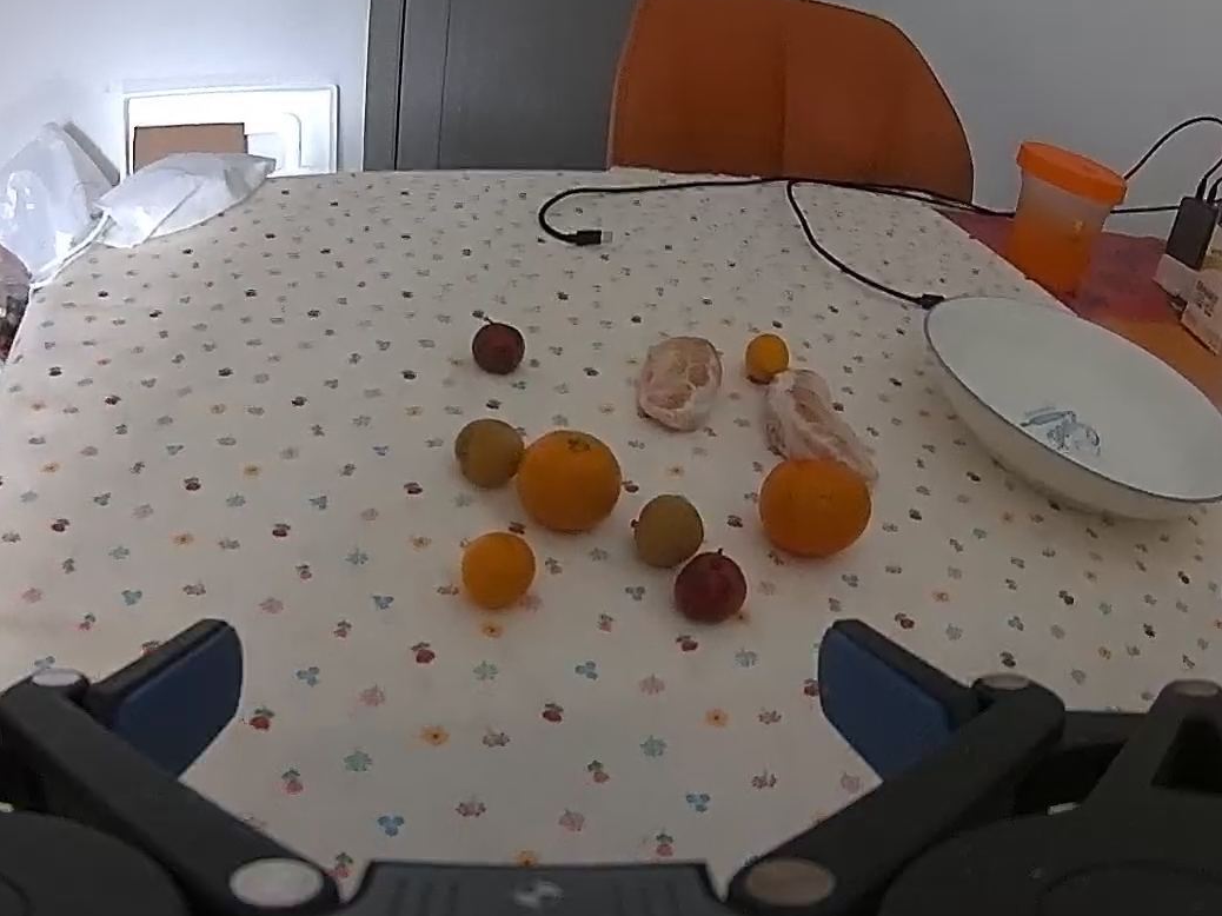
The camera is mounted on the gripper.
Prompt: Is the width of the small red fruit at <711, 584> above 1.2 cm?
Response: Yes

